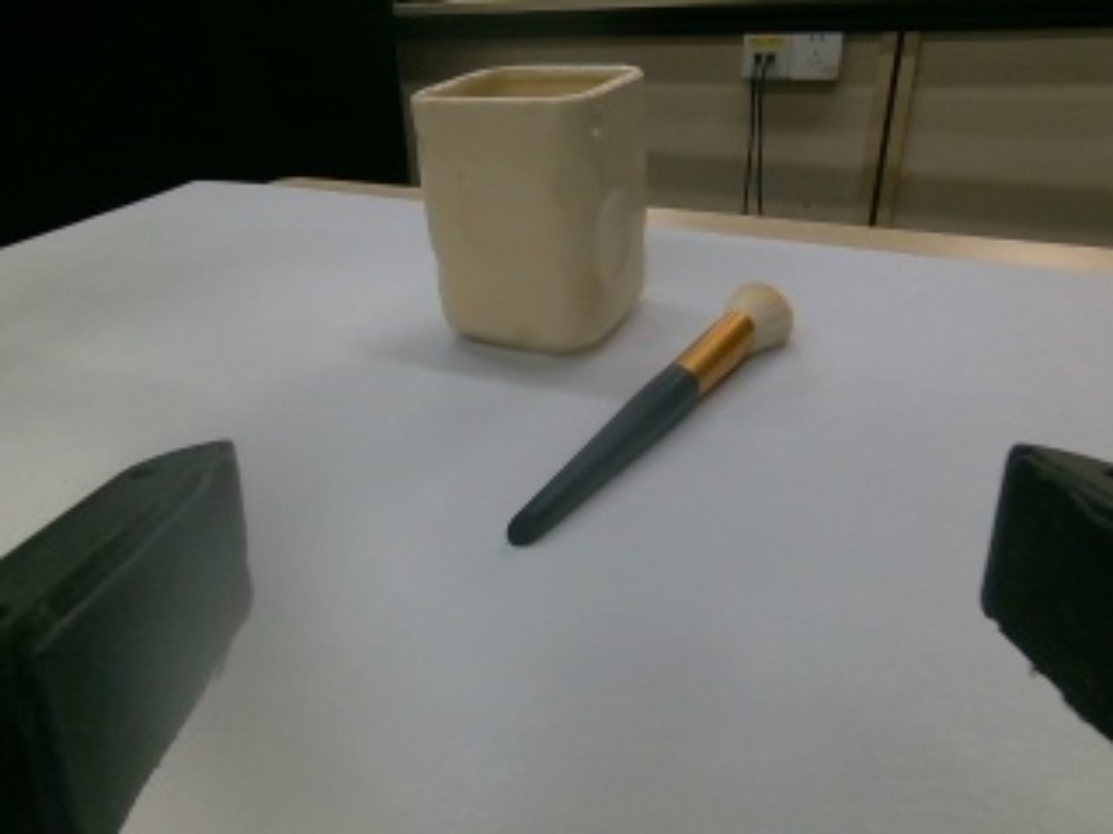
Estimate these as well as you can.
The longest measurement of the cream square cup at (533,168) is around 13.4 centimeters.
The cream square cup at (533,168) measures 9.4 centimeters across.
